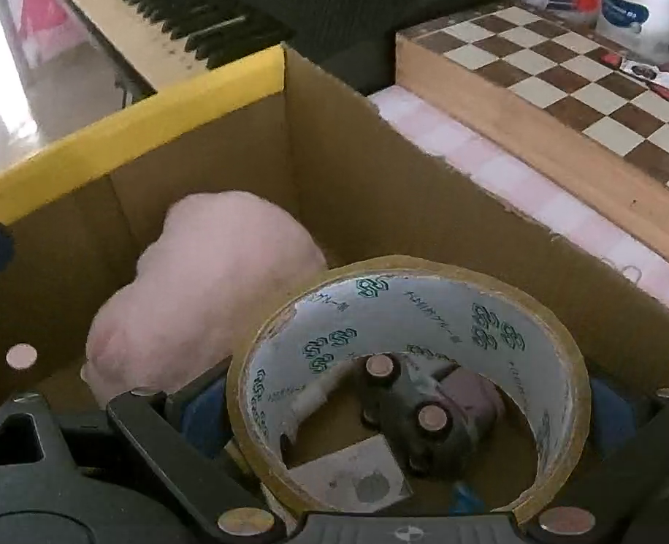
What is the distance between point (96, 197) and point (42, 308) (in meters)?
0.064

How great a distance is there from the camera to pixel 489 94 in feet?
1.099

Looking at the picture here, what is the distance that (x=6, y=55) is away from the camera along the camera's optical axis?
1969mm

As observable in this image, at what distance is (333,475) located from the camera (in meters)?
0.205

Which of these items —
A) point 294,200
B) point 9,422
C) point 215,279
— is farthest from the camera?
point 294,200

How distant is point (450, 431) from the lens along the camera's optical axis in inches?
7.50

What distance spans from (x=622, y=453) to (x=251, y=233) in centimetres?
15.5

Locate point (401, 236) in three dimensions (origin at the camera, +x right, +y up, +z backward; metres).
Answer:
(0.027, 0.014, -0.222)

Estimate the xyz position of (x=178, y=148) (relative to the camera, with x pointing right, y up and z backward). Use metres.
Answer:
(-0.070, 0.053, -0.232)

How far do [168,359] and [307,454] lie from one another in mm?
81

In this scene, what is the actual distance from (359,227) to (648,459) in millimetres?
193

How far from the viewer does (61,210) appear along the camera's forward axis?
8.36 inches

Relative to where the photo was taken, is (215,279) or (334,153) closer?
(215,279)

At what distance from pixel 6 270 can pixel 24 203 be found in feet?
0.113

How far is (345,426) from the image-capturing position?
23.4cm

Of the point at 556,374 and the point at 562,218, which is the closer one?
the point at 556,374

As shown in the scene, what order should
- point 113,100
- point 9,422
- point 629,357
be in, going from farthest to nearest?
point 113,100, point 629,357, point 9,422

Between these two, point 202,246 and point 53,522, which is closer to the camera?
point 53,522

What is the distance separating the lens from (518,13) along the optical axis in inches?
16.05

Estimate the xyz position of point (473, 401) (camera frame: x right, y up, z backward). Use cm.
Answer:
(5.2, -5.0, -19.9)

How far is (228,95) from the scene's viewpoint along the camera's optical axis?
0.231m

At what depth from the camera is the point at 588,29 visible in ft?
1.261

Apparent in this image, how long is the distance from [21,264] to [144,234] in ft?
0.204
